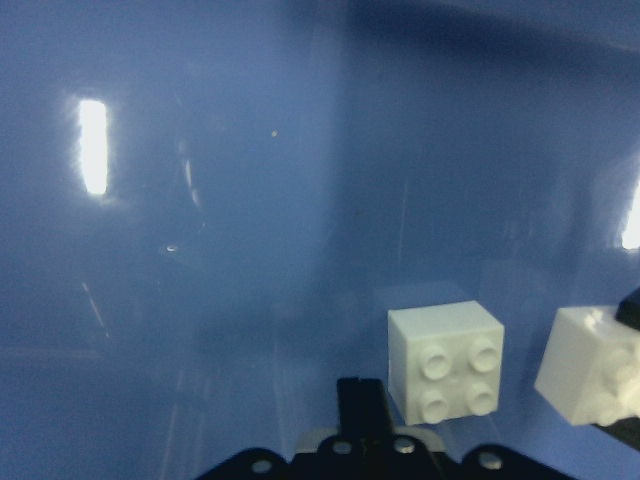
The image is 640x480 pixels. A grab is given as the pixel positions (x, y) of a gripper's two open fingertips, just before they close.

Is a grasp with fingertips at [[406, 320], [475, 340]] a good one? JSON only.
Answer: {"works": false, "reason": "too_narrow"}

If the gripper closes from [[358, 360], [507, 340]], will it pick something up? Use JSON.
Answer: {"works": true}

